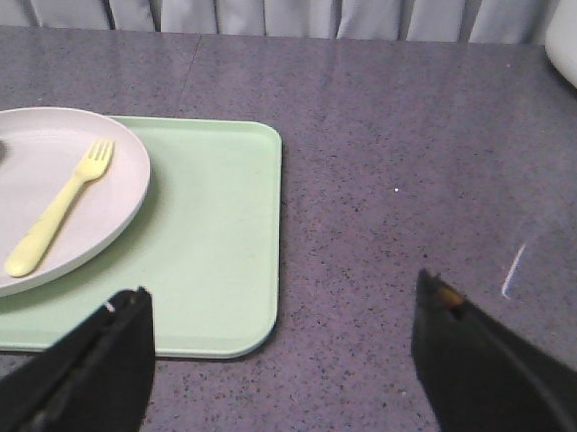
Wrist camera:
The gripper's remaining advance to be level with the plate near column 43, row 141 is fifteen inches.
The separation between the fingertips and the fork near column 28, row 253 measures thirteen inches.
For the fingers to line up with the plate, the hand should shift nine inches to the left.
The tray near column 200, row 243 lies to the gripper's left.
The axial distance from the jaws to the tray near column 200, row 243 is ten inches.
